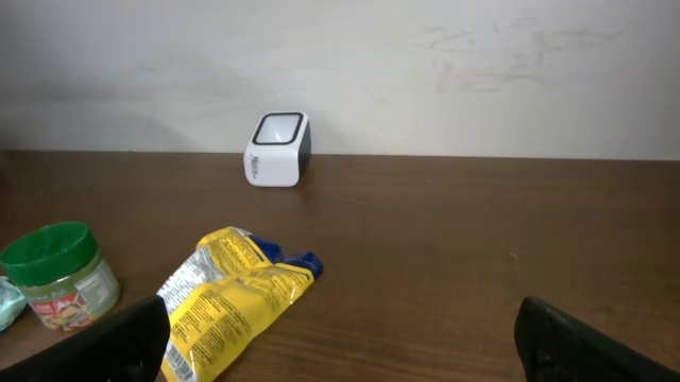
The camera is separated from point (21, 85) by 754 millimeters.
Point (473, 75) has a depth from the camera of 536 millimeters.
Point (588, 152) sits 550 millimeters from the camera.
